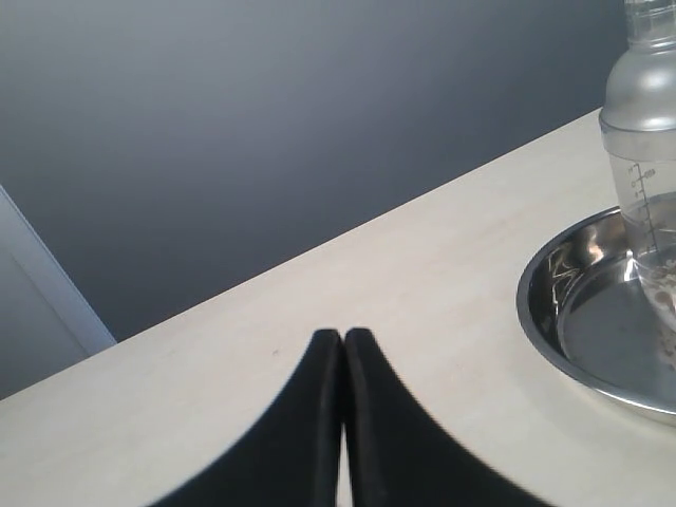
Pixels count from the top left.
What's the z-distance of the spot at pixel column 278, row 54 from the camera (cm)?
Around 88.8 cm.

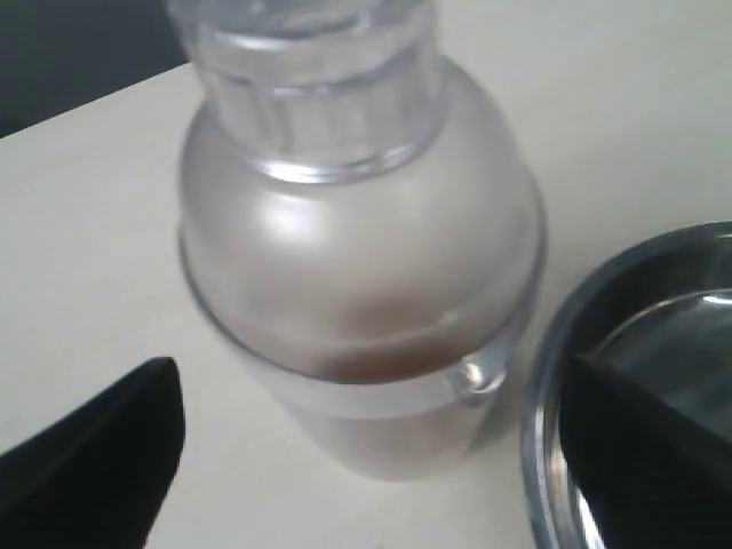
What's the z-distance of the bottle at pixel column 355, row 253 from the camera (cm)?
Around 31.4 cm.

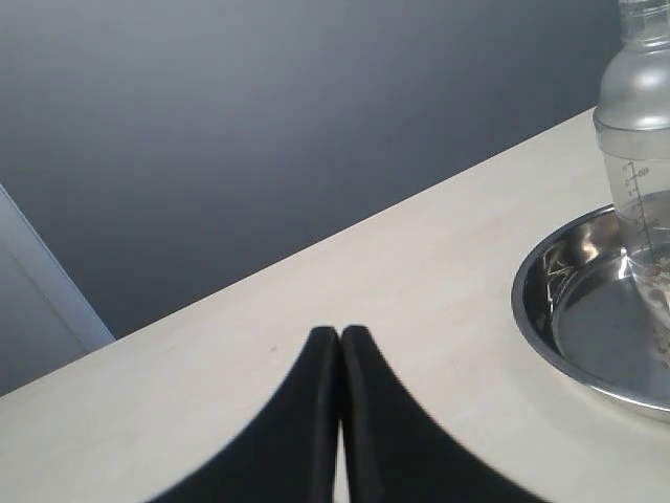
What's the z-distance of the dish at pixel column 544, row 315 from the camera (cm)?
Around 40.9 cm.

